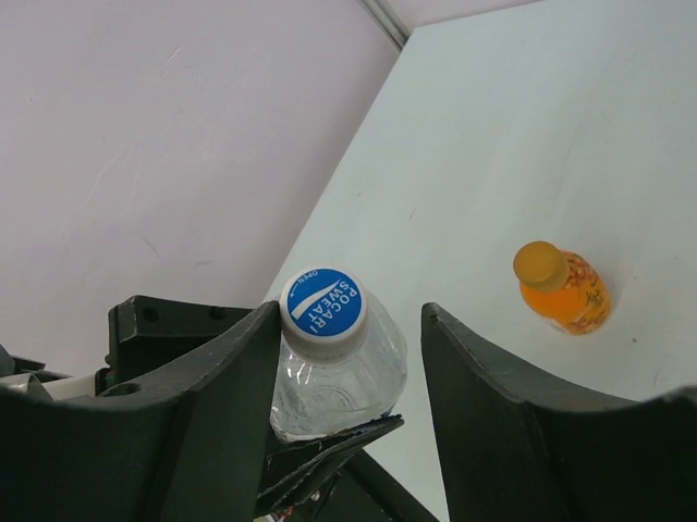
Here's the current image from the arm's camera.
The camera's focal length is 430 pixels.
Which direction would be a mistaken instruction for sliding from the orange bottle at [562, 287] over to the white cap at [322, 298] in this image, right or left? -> Right.
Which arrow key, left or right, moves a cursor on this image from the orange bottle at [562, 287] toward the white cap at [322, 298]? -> Left.
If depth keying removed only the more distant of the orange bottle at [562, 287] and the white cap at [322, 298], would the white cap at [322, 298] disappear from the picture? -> No.
